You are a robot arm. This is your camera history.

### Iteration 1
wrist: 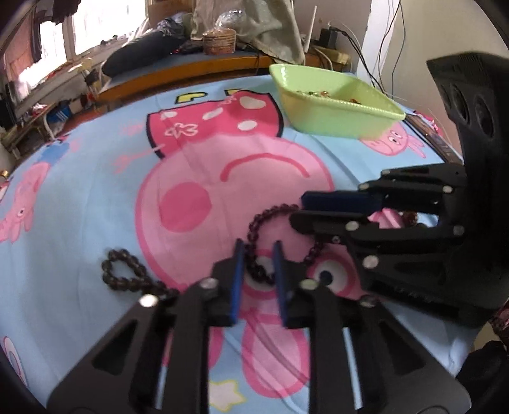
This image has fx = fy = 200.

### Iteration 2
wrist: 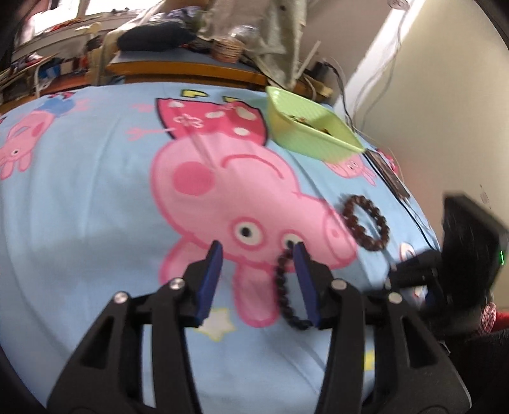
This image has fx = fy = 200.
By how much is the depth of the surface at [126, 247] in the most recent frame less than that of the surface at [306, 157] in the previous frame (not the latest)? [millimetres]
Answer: 66

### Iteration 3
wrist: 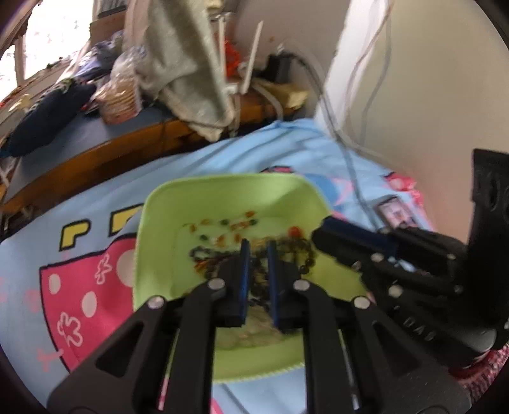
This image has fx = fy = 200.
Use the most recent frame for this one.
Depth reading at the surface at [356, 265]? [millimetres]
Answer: 102
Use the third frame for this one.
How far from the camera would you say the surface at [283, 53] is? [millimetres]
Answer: 321
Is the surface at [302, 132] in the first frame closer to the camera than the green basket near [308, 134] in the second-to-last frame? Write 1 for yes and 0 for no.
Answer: 1
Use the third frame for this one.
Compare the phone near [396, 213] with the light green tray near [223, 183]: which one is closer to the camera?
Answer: light green tray
